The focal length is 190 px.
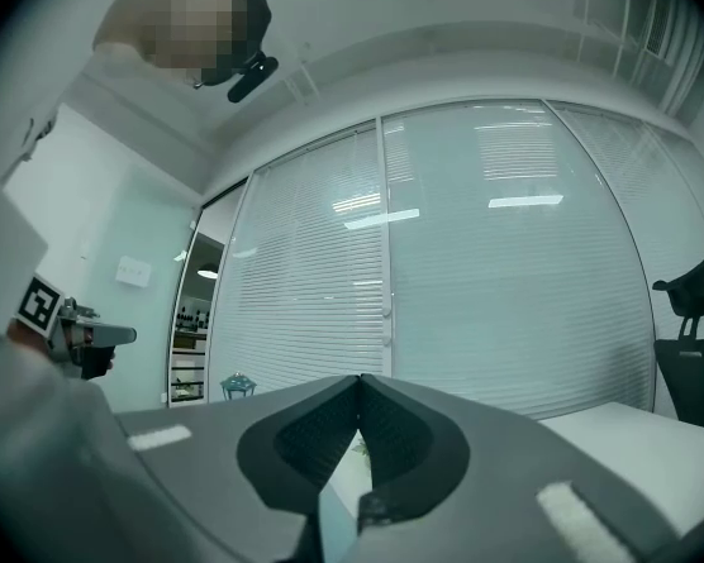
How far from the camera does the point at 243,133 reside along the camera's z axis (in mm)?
1876

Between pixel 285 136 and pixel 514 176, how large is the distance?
164.0cm

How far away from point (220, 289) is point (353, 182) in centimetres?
101.4

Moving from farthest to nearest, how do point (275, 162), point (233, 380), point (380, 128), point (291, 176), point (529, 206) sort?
point (275, 162), point (291, 176), point (380, 128), point (529, 206), point (233, 380)

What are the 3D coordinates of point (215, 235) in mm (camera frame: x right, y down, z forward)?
(-1684, -562, 2064)

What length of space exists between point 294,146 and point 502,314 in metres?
1.56

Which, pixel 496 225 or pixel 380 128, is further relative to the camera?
pixel 380 128

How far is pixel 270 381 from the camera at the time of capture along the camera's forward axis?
0.77 meters

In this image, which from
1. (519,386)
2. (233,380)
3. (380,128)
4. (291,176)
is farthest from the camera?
(291,176)

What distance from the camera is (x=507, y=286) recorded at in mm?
506

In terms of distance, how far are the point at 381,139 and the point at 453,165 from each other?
1.409ft

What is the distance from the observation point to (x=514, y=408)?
0.40 meters

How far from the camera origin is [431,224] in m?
0.67

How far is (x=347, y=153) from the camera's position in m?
0.98

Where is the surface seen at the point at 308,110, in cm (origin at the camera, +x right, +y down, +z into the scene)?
(-40.3, -152.9, 135.8)

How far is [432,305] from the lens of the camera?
23.40 inches

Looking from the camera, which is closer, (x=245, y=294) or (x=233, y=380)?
(x=233, y=380)

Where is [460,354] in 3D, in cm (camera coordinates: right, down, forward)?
(33.2, 22.7, 51.9)

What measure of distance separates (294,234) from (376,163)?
1.814ft

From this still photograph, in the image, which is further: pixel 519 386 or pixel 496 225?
pixel 496 225

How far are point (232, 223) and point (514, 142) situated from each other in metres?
1.74

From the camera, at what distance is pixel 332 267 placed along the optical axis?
798 mm

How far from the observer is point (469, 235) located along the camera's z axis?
1.957 ft
